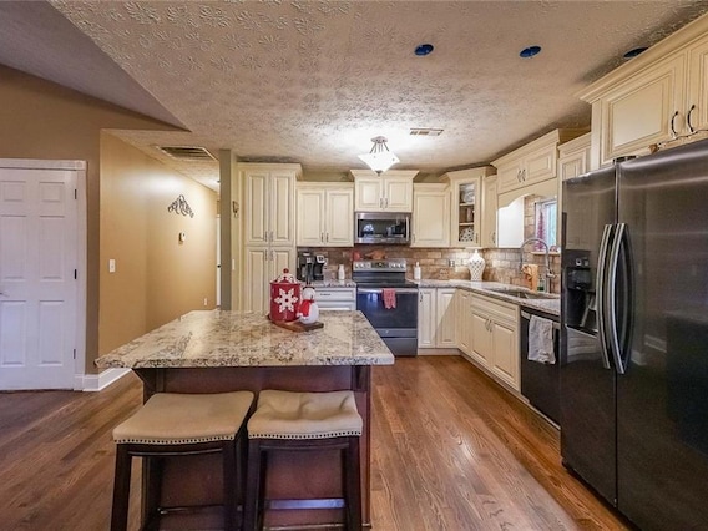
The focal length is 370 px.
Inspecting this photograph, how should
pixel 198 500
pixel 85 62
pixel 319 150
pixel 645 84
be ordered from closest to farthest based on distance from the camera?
pixel 198 500
pixel 645 84
pixel 85 62
pixel 319 150

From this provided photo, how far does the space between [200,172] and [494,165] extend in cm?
388

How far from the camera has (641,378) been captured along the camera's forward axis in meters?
1.67

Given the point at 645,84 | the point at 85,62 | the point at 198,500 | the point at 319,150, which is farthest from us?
the point at 319,150

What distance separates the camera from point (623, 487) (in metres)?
1.78

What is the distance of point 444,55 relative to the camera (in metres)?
2.17

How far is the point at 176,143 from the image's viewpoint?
3.77 metres

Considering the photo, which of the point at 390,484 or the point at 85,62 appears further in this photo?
the point at 85,62

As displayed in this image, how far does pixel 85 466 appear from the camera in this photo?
2136 mm

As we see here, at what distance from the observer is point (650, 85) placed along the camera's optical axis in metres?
2.01

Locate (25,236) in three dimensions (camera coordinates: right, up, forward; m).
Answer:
(-2.92, 0.26, 3.21)

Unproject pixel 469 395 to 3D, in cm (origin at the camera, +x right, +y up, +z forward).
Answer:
(102, -116, 339)

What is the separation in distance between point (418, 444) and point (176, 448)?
5.61 feet

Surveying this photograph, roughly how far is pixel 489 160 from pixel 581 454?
337cm

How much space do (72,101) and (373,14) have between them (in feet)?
9.87

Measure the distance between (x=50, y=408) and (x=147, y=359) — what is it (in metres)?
2.40

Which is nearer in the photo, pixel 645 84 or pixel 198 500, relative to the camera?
pixel 198 500

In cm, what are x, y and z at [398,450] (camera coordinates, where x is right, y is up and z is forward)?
(28, -119, 242)

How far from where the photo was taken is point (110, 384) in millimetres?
3428

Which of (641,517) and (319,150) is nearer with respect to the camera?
(641,517)

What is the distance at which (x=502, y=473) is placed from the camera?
220 centimetres

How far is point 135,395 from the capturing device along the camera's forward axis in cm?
321

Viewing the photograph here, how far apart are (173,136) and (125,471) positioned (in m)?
3.16
